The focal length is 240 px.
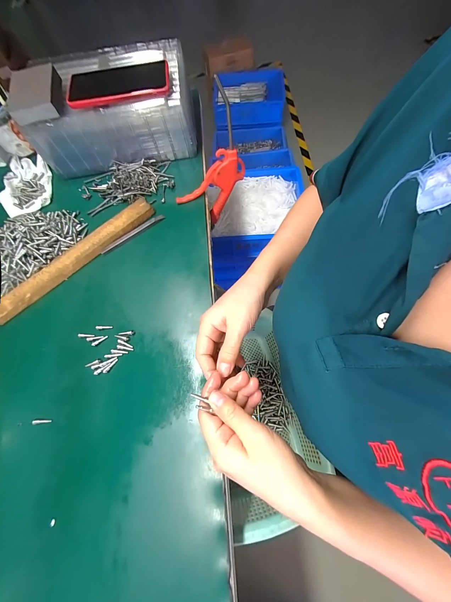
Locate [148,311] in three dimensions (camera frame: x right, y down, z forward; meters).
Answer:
(-0.117, 0.016, 0.373)

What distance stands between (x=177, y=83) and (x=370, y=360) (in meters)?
0.490

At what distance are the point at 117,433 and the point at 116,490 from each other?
0.062 meters

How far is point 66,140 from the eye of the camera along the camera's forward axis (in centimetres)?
40.6

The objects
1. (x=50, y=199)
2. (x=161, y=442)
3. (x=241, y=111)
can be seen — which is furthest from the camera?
(x=241, y=111)

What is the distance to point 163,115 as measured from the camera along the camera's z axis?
393 millimetres

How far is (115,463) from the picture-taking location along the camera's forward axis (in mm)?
304

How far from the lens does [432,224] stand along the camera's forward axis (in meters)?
0.134

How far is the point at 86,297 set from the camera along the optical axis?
388 mm

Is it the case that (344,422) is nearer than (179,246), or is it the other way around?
(344,422)

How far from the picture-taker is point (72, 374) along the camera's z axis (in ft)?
1.125

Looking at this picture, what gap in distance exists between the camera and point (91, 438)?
0.312 meters

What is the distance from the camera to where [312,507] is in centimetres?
19.6

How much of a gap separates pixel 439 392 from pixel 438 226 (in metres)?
0.096

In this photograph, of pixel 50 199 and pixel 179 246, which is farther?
pixel 50 199

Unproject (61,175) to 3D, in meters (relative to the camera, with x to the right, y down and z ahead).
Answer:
(-0.310, -0.238, 0.464)

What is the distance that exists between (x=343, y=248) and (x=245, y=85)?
167.1cm

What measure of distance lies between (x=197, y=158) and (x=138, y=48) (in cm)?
19.3

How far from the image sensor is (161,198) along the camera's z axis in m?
0.438

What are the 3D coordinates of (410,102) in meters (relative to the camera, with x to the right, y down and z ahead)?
(0.134, -0.143, 0.177)

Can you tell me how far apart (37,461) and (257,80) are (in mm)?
1849

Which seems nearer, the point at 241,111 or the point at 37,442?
the point at 37,442

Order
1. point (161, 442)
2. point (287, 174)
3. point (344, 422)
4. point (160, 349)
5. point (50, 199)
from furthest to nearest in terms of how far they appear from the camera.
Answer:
point (287, 174)
point (50, 199)
point (160, 349)
point (161, 442)
point (344, 422)
